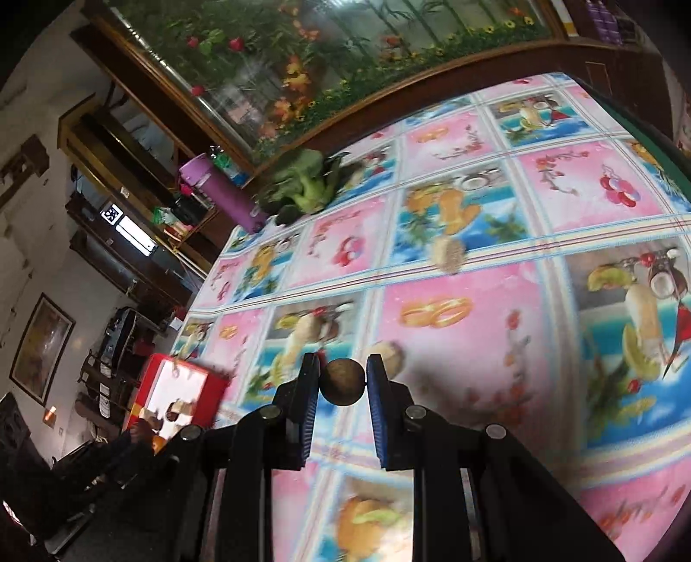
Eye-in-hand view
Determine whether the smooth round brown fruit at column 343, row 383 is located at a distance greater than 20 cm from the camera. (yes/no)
No
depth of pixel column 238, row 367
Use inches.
The depth is 11.2 in.
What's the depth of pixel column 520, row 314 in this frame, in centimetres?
About 13.8 cm.
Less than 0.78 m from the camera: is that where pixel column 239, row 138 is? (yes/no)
No
